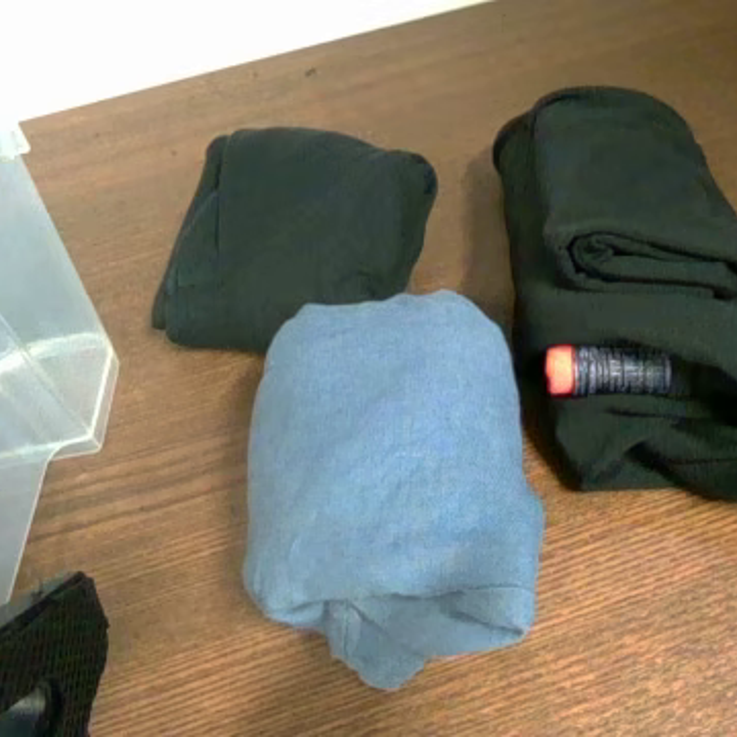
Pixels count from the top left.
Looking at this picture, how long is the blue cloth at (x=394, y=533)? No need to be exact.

Approx. 126 mm

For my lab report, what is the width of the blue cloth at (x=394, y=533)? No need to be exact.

Approx. 90 mm

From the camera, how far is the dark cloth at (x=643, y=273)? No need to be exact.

Approx. 258 mm

